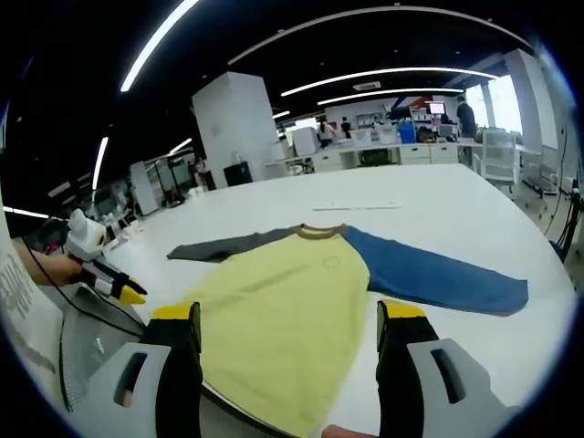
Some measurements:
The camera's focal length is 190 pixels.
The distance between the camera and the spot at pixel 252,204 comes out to 0.9 meters.
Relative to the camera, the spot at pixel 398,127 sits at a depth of 2.0 meters.
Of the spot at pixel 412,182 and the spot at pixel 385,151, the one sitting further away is the spot at pixel 385,151.
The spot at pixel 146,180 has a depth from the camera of 6.4 meters.
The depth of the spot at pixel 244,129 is 2.9 meters.
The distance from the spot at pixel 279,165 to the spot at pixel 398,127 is 2.2 meters.
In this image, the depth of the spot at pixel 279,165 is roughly 3.5 meters.
